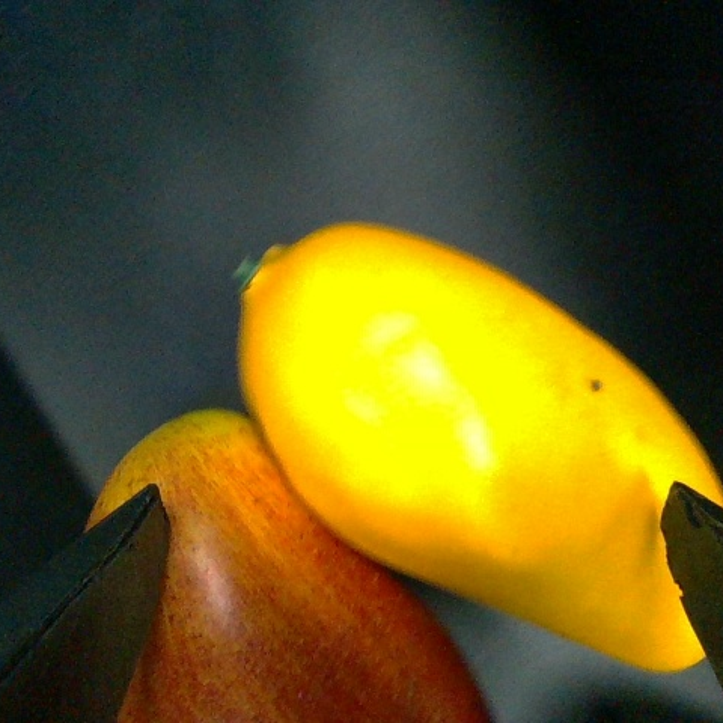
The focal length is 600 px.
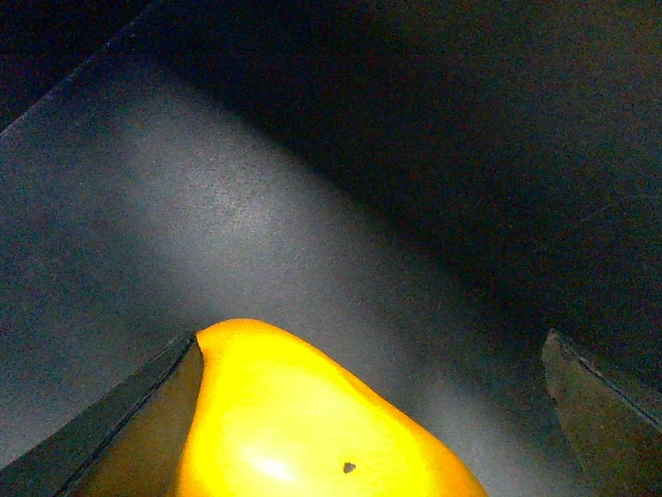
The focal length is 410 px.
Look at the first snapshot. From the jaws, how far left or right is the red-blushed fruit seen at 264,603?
2.2 cm left
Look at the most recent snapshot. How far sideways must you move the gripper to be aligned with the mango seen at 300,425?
1.4 cm left
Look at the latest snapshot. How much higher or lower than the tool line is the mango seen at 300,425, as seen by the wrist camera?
0.4 cm down
